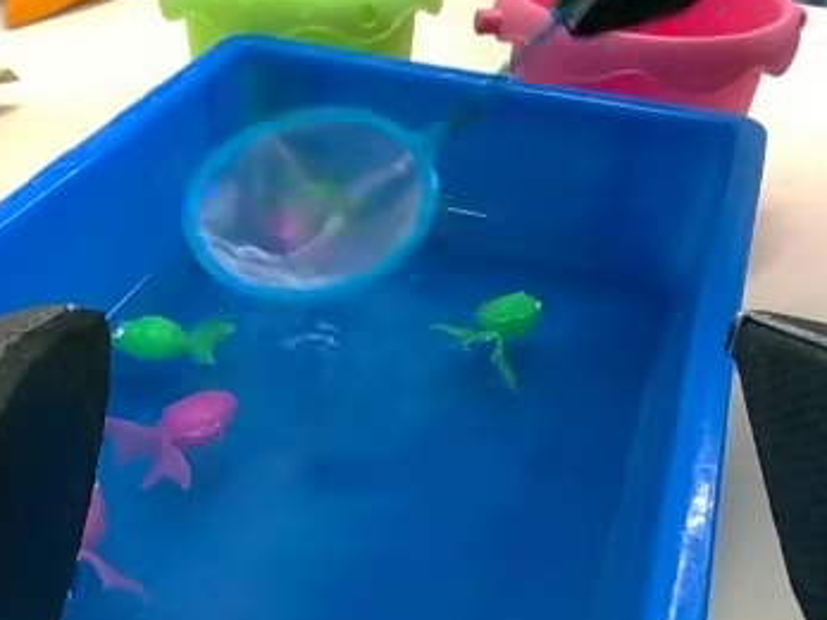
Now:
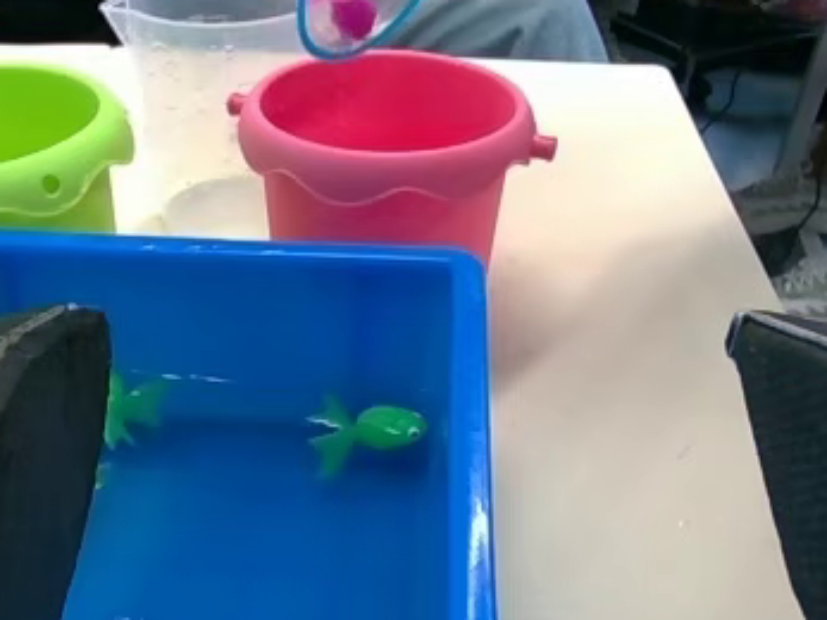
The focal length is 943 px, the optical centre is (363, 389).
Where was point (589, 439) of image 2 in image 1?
out of view
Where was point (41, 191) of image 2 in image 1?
[359, 19]
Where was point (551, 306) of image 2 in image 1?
[821, 227]
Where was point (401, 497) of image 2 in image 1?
[639, 347]
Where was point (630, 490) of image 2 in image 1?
out of view
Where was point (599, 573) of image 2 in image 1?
out of view
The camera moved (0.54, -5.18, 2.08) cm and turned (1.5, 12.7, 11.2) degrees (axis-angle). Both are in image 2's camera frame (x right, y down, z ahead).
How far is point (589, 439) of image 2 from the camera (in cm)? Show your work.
Match in image 1: out of view, so can't triangulate
Depth ≈ 34.7 cm
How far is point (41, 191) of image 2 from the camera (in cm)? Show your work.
Match in image 1: (359, 19)
Lens distortion: small
With the camera's turn undone = (359, 19) rotated by (-1.5, -12.7, -11.2) degrees = (76, 64)
Disparity in y = 64 − 191 = -127 px
Pixels from centre = 64 − 389 = -325 px
Depth = (focal length × move down − pixels from centre × move ahead) / disparity = (943 × (-5.18) − (-325) × 2.08) / (-127) = (-4884.74 − (-676)) / (-127) = -4208.74 / (-127) = 33.1 cm
